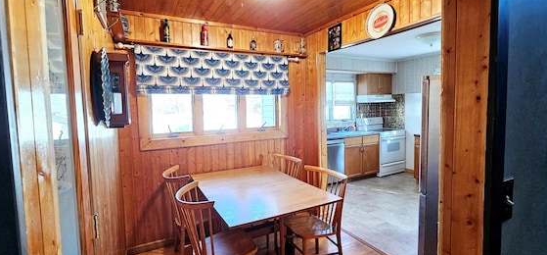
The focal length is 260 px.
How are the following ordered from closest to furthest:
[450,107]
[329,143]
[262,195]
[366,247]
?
1. [450,107]
2. [262,195]
3. [366,247]
4. [329,143]

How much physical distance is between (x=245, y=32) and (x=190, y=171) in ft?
5.48

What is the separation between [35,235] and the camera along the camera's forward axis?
557 millimetres

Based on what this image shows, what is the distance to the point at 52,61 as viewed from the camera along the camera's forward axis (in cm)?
81

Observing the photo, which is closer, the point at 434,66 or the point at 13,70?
the point at 13,70

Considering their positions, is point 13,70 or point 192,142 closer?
point 13,70

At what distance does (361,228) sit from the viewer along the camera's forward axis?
303 cm

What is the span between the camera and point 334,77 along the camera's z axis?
523cm

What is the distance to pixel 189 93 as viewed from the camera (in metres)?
2.79

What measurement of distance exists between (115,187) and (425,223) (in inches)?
103

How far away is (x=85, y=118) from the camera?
1202mm

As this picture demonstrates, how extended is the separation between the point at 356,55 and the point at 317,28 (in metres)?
2.06

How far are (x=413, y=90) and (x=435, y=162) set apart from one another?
3.37 m

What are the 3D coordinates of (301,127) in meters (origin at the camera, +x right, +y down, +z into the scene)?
(0.37, -0.01, 3.36)

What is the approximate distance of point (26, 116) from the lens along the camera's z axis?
525 millimetres

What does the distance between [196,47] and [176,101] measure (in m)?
0.62

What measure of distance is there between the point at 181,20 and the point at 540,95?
2739mm

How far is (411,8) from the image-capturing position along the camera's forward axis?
203 centimetres

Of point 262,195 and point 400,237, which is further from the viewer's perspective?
point 400,237

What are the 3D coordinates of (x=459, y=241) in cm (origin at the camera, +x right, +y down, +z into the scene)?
(66, 41, 94)

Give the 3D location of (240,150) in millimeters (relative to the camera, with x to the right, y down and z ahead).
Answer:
(-395, 270, 3072)

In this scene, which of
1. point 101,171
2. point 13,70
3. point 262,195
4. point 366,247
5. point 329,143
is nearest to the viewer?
point 13,70

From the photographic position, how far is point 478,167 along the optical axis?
88cm
